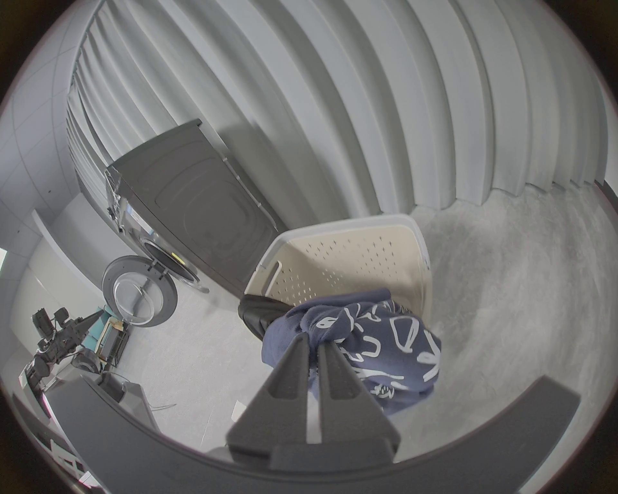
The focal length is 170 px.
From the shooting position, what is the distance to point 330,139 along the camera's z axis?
59.8cm

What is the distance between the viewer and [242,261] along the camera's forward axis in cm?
64.3

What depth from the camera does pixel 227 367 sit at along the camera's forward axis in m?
0.663

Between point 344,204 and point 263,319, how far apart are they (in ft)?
2.465

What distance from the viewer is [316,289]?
61.4 cm

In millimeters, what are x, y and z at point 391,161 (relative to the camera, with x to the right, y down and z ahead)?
(332, -347, 593)

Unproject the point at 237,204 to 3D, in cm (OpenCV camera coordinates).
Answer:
(-30.2, -17.5, 64.8)

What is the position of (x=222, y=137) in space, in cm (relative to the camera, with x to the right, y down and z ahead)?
(-41.9, -51.9, 65.5)

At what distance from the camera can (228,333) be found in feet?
2.694

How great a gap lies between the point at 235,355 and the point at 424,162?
48.89 inches

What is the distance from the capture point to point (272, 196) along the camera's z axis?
888 millimetres

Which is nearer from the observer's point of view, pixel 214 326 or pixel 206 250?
pixel 206 250

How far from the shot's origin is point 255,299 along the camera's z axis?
38.6 centimetres

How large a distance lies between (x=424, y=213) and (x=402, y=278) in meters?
0.495

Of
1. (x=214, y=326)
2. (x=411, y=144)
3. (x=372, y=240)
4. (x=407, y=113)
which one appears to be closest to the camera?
(x=372, y=240)

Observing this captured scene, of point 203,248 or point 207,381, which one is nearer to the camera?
point 203,248

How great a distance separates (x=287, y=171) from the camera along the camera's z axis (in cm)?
77.1

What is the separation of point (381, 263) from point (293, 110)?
2.345ft

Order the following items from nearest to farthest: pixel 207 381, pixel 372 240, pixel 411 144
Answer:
pixel 372 240, pixel 411 144, pixel 207 381

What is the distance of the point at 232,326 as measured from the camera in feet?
2.760

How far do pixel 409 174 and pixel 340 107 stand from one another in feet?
1.372

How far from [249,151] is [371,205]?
2.208ft
